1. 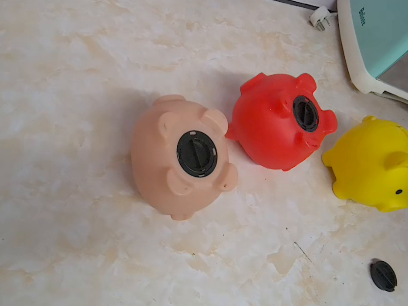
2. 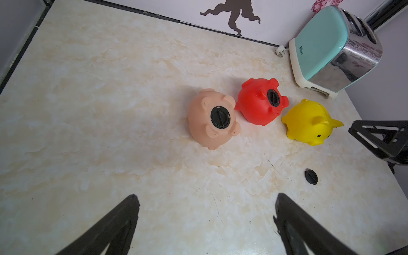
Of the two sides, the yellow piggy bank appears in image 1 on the right.
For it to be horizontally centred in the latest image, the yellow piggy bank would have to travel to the left.
